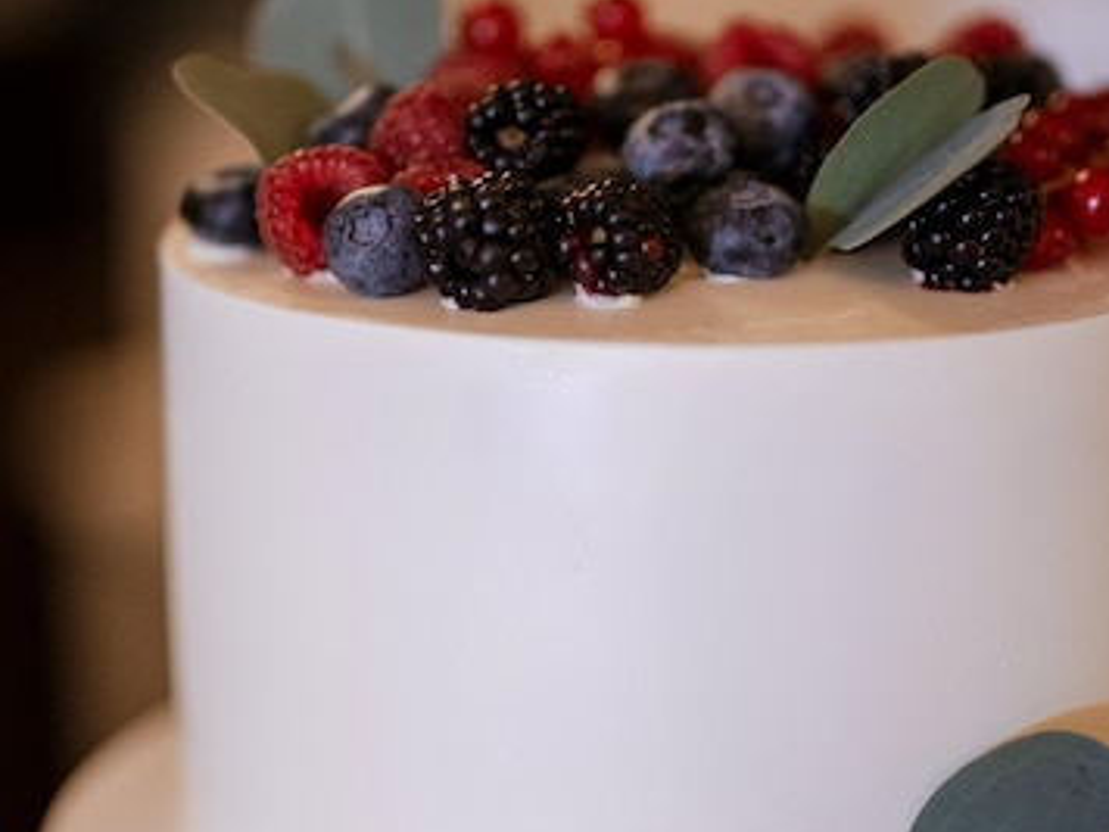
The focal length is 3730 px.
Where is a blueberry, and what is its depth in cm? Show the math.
Position in the image: (746, 229)
Edges: (683, 219), (808, 238)
Size in the image = sqrt((808 - 683)^2 + (238 - 219)^2) = 126 px
True size ≈ 1.9 cm
Depth = focal length * true size / size in the image = 3730 * 1.9 / 126 = 56.2 cm
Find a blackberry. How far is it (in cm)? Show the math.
Position in the image: (490, 241)
Edges: (487, 172), (496, 310)
Size in the image = sqrt((496 - 487)^2 + (310 - 172)^2) = 138 px
True size ≈ 2.0 cm
Depth = focal length * true size / size in the image = 3730 * 2.0 / 138 = 54.1 cm
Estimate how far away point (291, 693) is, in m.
0.562
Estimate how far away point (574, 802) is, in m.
0.540
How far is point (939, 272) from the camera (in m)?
0.550
